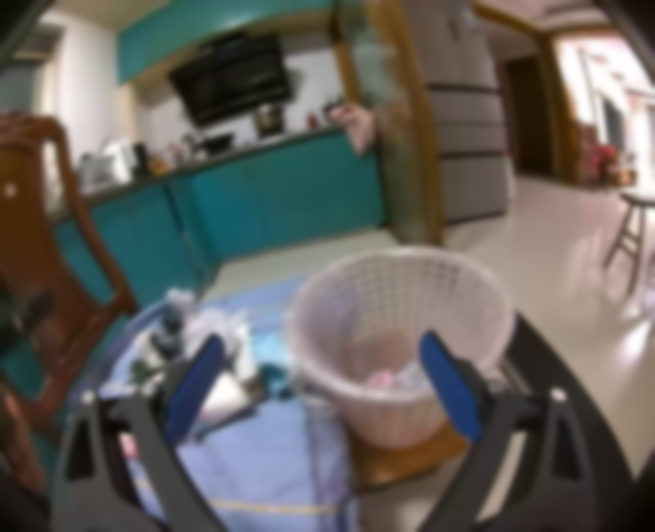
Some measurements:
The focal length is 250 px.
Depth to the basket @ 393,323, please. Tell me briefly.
44.7 cm, roughly.

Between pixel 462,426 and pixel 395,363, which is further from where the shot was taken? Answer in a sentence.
That's pixel 395,363.

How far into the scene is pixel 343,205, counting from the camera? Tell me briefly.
Looks like 170.2 cm.

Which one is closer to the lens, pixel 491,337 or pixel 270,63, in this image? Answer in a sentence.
It's pixel 491,337.

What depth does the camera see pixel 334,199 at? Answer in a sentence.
It's 167.8 cm away.

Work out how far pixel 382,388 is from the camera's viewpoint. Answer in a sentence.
The depth is 18.7 cm.

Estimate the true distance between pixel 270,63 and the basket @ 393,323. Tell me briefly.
Straight line: 197.2 cm.

